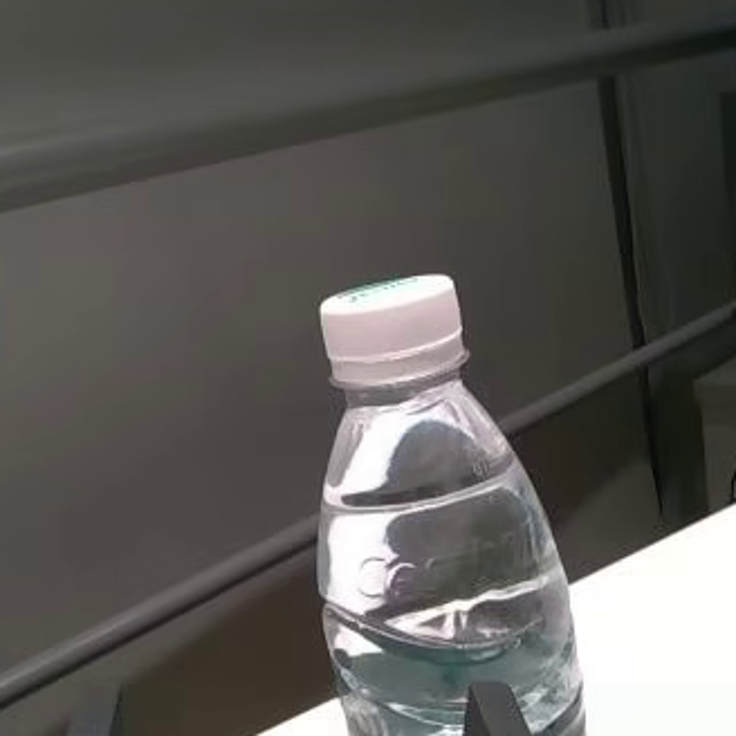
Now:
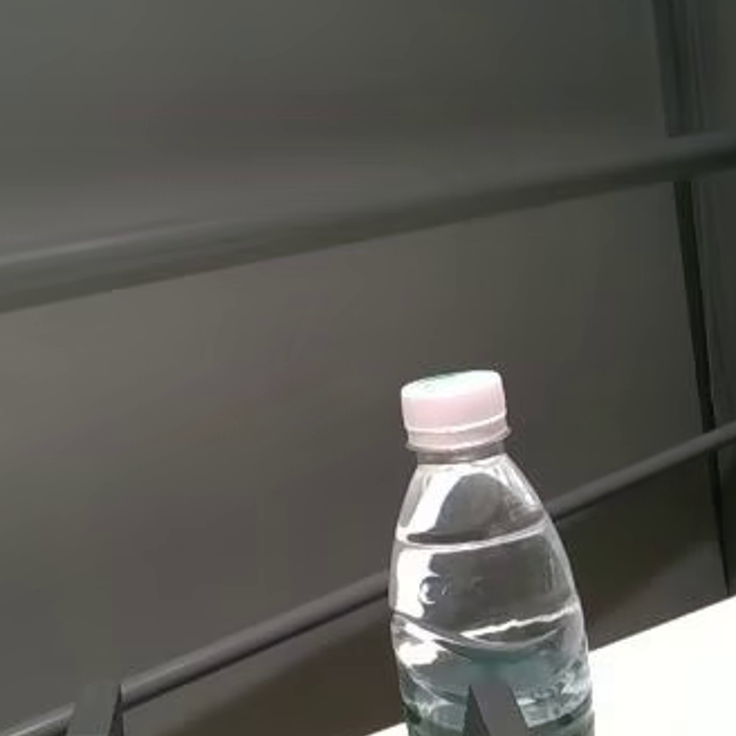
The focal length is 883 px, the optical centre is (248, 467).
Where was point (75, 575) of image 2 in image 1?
out of view
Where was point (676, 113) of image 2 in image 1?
[599, 5]
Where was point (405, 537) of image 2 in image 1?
[337, 499]
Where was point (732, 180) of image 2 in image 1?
[656, 81]
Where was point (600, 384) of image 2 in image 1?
[530, 303]
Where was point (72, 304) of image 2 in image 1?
out of view
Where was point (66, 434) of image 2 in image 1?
out of view
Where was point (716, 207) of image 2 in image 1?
[641, 110]
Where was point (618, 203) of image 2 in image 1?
[541, 108]
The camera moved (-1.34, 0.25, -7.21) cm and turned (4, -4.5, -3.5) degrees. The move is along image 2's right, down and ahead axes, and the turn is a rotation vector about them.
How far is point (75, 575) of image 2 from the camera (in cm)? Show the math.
In image 1: out of view, so can't triangulate
Depth by eye: about 88.6 cm
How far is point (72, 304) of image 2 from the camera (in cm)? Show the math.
In image 1: out of view, so can't triangulate
Depth by eye: about 85.4 cm
